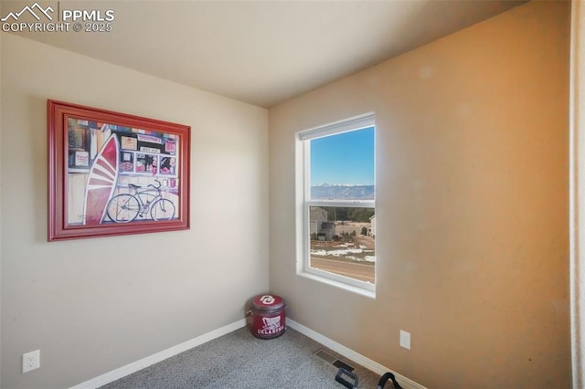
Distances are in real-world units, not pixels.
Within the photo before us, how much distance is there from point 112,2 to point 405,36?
1.74 m

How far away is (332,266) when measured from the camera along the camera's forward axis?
99.7 inches

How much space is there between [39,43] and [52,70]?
174 mm

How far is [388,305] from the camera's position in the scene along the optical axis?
197cm

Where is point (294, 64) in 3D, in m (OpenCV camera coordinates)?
(0.02, -1.04, 2.02)

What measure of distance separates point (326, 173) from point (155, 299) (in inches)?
76.8

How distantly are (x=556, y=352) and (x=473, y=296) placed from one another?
0.39 meters

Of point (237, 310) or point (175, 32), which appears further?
point (237, 310)

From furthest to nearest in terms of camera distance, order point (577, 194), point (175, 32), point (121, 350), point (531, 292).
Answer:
point (121, 350)
point (175, 32)
point (531, 292)
point (577, 194)

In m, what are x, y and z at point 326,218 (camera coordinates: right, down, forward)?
(0.35, 0.25, 2.61)

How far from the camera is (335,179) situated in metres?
2.51

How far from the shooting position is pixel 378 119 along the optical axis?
2.03m

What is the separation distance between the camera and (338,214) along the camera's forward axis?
2496 mm

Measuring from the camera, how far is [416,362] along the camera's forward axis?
181 cm

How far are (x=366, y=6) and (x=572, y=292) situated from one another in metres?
1.65

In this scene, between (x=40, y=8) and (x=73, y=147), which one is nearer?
(x=40, y=8)

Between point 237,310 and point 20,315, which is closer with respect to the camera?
point 20,315

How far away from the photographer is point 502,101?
1.47m

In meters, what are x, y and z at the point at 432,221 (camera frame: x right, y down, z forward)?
(0.97, 0.19, 1.74)

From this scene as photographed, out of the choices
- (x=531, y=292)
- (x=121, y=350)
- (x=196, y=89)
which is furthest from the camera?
(x=196, y=89)

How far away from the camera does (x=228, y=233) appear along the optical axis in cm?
269

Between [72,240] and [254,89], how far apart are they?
6.35 ft

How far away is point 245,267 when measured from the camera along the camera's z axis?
282cm
